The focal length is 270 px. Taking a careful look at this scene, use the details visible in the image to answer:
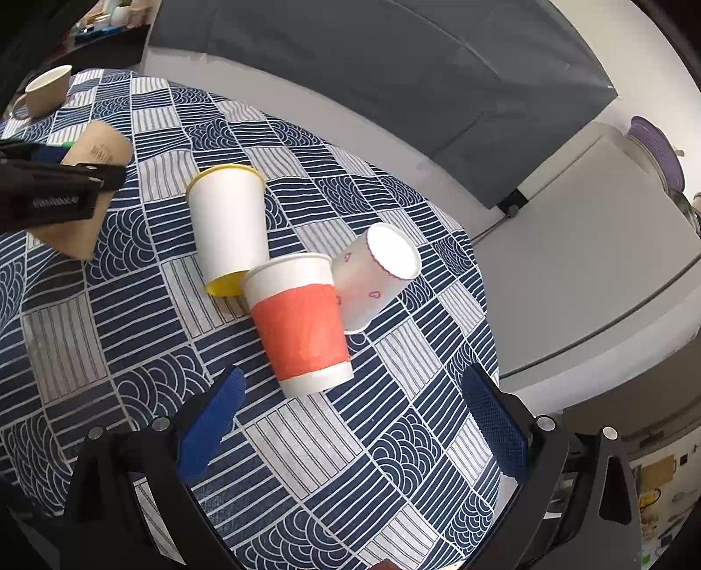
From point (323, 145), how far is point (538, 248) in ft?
1.956

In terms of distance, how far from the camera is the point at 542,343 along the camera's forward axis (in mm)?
493

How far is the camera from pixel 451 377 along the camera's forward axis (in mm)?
298

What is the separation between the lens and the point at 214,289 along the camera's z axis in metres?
0.182

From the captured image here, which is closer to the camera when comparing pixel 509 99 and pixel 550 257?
pixel 509 99

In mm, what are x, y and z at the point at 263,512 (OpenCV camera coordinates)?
(-61, 160, 135)

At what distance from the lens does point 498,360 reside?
58.7 centimetres

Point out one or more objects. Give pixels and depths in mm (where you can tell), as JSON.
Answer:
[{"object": "bench", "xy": [132, 307], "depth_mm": 157}, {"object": "orange band", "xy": [302, 325]}, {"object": "tan cup", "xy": [46, 90]}]

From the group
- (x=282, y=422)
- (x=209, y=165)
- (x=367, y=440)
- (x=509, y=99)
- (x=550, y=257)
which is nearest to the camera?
(x=282, y=422)

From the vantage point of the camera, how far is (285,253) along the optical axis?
0.860 ft

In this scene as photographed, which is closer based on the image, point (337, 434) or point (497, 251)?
point (337, 434)

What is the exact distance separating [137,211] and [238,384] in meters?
0.215

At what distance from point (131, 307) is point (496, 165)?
80.0cm

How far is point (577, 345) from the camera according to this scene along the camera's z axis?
40.6 centimetres

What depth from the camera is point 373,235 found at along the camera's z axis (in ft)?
0.650

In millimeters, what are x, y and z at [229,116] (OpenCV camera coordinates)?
(-187, -268, 323)

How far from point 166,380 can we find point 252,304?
0.088m

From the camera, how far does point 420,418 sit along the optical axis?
0.247m
